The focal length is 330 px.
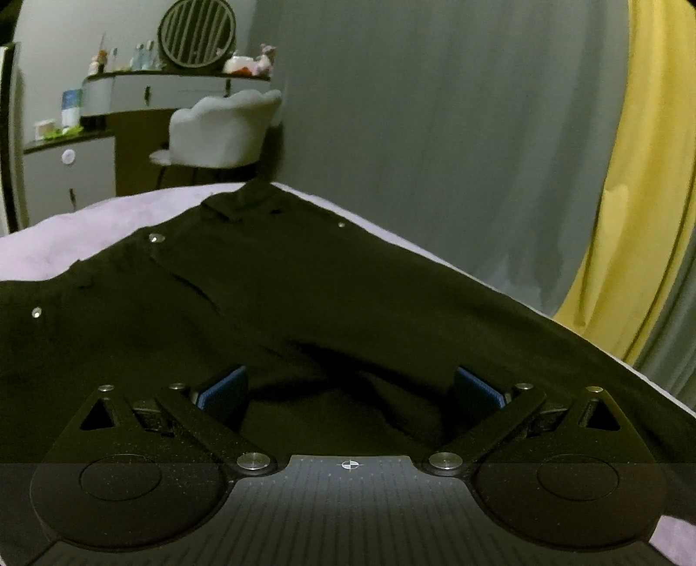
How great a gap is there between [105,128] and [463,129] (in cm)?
128.7

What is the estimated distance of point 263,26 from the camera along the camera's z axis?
129.5 cm

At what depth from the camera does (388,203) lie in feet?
3.768

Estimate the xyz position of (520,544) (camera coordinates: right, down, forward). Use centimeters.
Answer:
(2.8, 4.1, 3.6)

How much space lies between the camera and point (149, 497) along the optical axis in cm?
4.4

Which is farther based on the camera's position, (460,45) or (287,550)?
(460,45)

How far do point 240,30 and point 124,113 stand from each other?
0.981m

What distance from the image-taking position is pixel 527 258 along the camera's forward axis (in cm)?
86.8

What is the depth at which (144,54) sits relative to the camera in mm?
1062

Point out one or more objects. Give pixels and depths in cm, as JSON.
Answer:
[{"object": "metal button", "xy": [155, 237], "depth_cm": 26.9}, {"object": "pale lilac bed cover", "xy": [87, 227], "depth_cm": 32.5}]

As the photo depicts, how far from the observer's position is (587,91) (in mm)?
601

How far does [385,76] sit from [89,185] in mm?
1181

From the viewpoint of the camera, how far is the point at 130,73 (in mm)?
842

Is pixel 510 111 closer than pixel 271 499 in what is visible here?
No

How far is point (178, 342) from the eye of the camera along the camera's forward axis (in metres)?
0.180

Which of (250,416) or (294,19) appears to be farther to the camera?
(294,19)

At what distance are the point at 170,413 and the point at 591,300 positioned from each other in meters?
0.967

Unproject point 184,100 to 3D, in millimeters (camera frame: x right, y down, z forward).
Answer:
(-700, -804, 1089)
